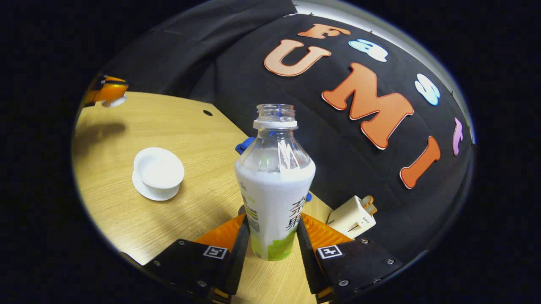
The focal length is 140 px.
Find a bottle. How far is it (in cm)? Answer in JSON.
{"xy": [275, 167], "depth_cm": 7.2}
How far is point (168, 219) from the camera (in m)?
0.140
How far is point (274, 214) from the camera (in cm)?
8.1
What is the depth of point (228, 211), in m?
0.240
